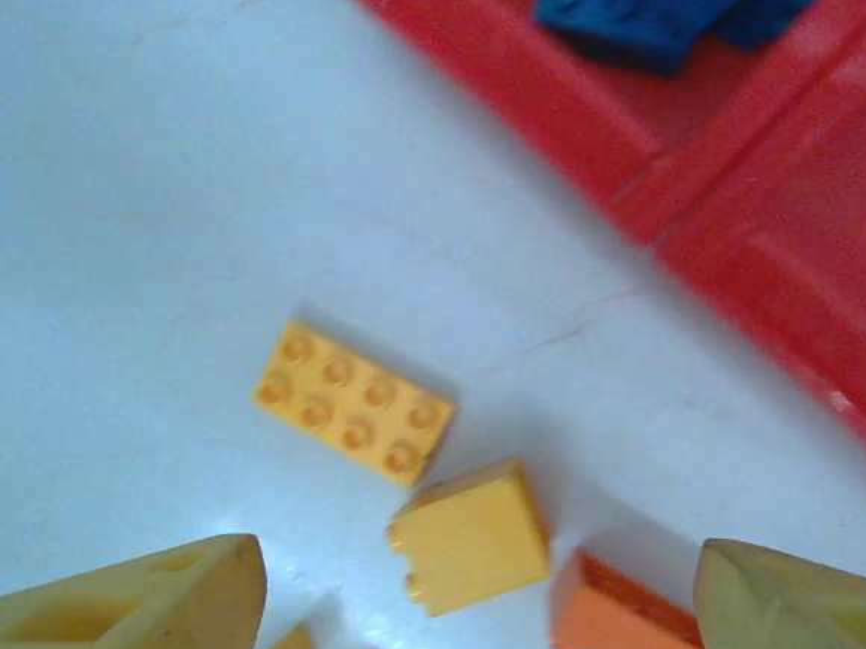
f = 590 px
If I want the fingers aimed exactly at the orange block located at (612,622), how do I shift them without going forward, in millimeters?
=> right: 37; down: 69
How far sideways must you move the gripper to be aligned with the yellow brick located at (320,385), in millimeters?
=> left: 54
Report the depth value at the orange block located at (612,622). (Unit: millimeters)
=> 164
Give the along-axis distance from the fingertip plane to the yellow brick located at (320,385). (Unit: millimeters)
=> 101
